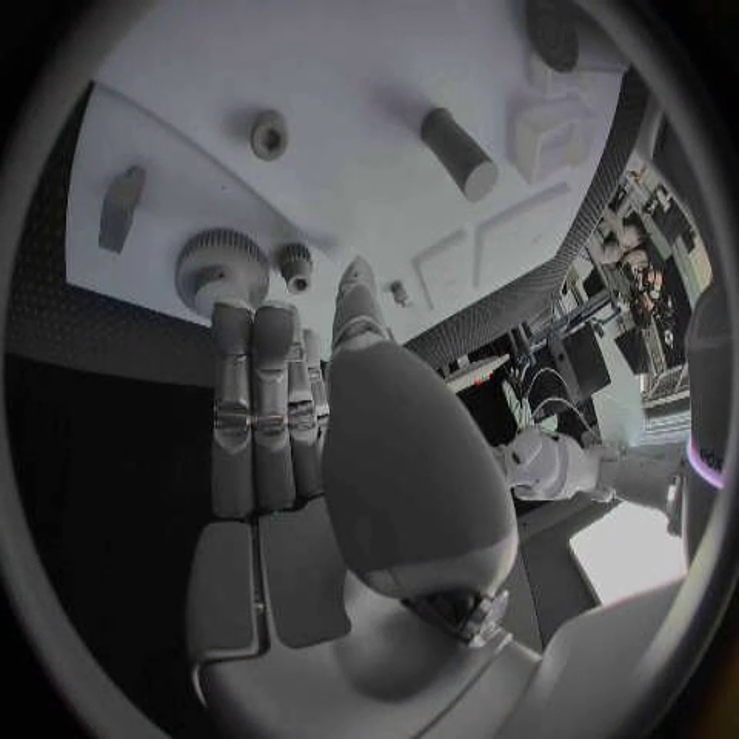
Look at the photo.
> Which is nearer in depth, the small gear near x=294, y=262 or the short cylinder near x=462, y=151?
short cylinder
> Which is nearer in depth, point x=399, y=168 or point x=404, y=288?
point x=399, y=168
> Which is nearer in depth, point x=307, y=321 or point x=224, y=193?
point x=224, y=193
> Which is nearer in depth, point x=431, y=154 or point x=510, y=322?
point x=431, y=154
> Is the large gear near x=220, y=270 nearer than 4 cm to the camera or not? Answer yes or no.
no
